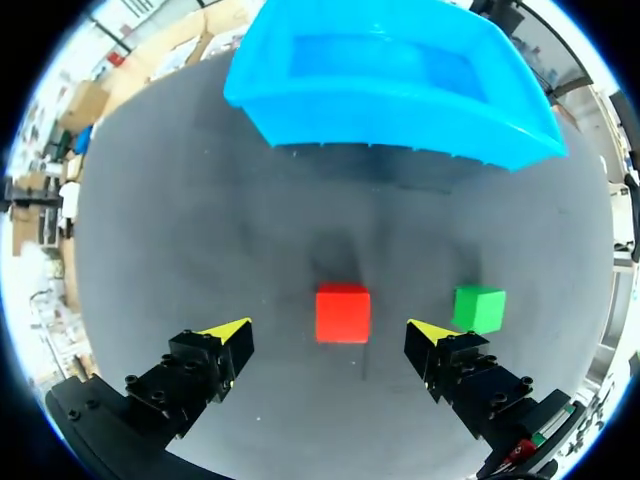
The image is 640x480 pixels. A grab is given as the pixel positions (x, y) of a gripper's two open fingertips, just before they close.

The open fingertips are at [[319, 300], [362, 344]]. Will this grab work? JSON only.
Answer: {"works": false, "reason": "finger_hits_object"}

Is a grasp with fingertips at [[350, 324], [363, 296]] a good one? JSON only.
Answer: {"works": false, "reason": "too_narrow"}

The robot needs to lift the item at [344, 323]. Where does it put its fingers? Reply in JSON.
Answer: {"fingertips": [[303, 306], [379, 306]]}

